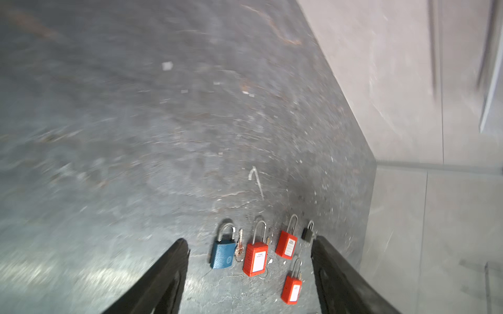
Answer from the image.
forward distance from the gripper tips along the approach axis to the small key near column 239, row 245: 5.6 in.
axial distance tip to the blue padlock near column 223, row 254: 4.5 in.
fingers-to-blue padlock near column 223, row 254 vertical offset, tool frame: Down: 6.8 in.
side offset from the jaws to the blue padlock near column 223, row 254: Left: 1.6 in.
lateral move to align with the small key near column 239, row 245: Left: 0.7 in.
